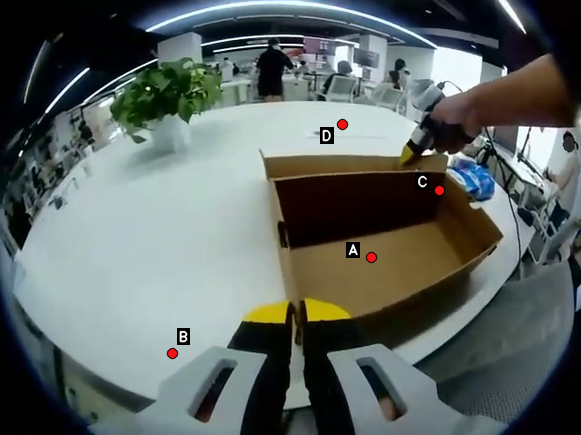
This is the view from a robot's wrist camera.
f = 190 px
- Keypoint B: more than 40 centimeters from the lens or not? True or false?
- False
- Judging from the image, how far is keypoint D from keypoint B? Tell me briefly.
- The distance separating keypoint D and keypoint B is roughly 78.8 centimeters.
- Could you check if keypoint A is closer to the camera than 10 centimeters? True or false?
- False
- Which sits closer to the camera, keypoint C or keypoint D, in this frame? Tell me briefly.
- For keypoint C versus keypoint D, closer to the camera is keypoint C.
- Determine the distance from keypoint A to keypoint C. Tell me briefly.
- The Euclidean distance from keypoint A to keypoint C measures 17.5 centimeters.
